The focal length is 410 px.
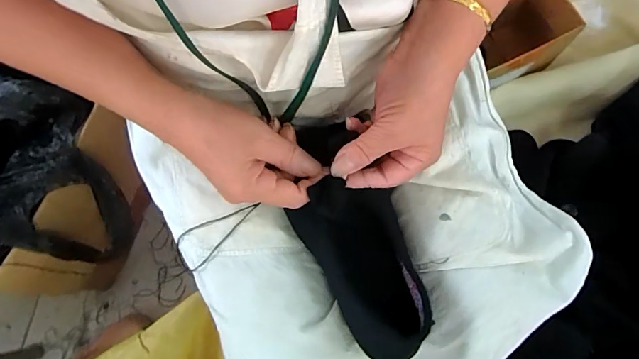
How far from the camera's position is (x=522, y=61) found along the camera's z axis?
716 millimetres

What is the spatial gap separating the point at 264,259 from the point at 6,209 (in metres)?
0.41

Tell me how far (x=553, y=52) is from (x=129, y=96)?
0.74 meters

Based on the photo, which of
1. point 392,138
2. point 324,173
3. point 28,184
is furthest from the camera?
point 28,184

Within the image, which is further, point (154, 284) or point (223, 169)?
point (154, 284)

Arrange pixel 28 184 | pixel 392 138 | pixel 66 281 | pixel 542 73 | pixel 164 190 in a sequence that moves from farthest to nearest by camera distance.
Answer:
pixel 542 73
pixel 66 281
pixel 28 184
pixel 164 190
pixel 392 138

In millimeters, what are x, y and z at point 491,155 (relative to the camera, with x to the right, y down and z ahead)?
(169, -23, 387)

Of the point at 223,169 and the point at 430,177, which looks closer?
the point at 223,169

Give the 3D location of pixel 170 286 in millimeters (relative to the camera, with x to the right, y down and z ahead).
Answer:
(-294, 215, 828)

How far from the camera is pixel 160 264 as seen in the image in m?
0.84

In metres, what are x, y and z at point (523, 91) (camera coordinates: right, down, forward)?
(0.413, -0.177, 0.801)

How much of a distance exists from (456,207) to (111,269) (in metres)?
0.75

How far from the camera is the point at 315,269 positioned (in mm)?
379

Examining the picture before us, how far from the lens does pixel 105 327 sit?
81.4cm

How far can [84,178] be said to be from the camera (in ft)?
2.00

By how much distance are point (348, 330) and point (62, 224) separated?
0.48 metres

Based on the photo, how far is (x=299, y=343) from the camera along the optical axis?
1.120 feet

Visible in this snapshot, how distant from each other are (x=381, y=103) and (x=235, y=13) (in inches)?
4.98

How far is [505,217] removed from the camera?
36.1cm

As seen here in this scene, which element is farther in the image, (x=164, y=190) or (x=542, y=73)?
(x=542, y=73)

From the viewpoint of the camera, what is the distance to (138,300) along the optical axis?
2.696 feet

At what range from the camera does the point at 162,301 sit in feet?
2.68

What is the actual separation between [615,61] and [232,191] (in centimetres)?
78.9
